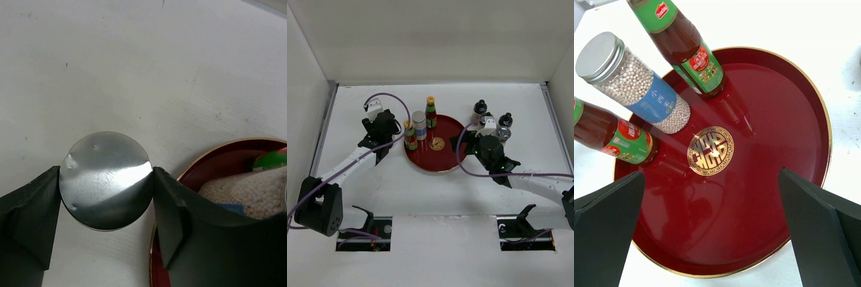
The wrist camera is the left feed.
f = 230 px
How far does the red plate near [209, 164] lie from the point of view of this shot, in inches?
11.7 in.

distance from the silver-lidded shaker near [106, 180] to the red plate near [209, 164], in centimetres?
20.8 cm.

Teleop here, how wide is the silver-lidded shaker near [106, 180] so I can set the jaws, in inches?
2.1 in.

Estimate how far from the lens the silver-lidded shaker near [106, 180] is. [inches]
5.2 in.

